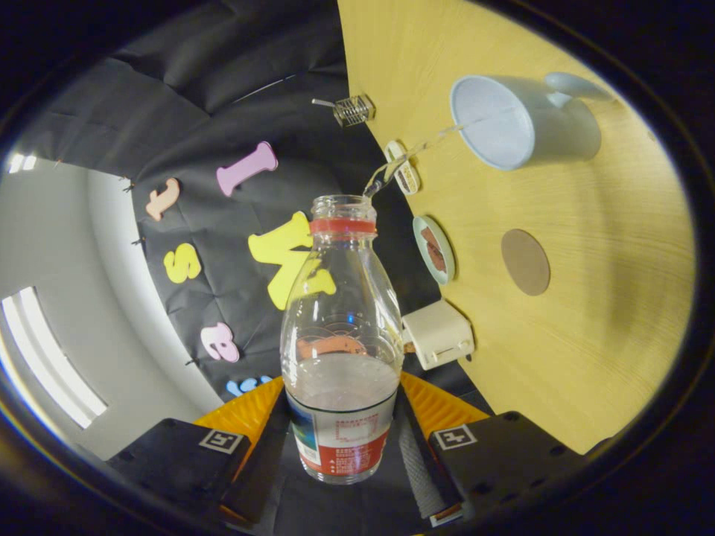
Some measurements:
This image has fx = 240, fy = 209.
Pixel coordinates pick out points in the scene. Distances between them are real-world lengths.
range the point at <221, 301> to the point at <547, 293> = 1183 millimeters
front-most of the point at <160, 301>, the point at <236, 436> = The point at <236, 436>
the point at <221, 301> distance from lens = 1017 millimeters
viewer distance to the point at <449, 388> = 937 millimeters
nearer item, the point at <267, 420> vs the point at <482, 367> = The point at <267, 420>
